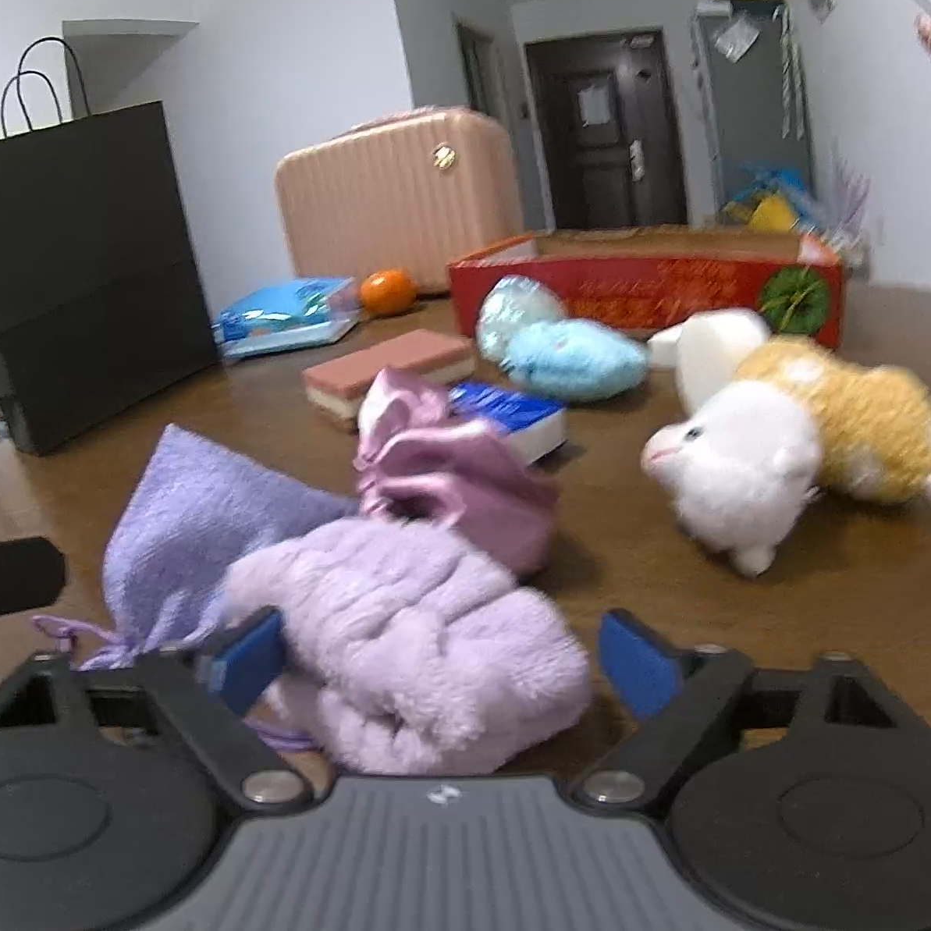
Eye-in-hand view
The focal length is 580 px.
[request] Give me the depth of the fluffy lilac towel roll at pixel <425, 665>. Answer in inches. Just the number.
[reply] 4.5
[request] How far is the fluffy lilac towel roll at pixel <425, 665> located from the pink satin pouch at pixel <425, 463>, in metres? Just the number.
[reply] 0.093
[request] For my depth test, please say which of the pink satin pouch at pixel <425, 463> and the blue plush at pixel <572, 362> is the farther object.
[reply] blue plush
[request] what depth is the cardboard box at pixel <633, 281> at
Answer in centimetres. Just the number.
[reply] 41.4
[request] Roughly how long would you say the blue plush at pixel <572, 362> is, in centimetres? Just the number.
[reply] 9.0
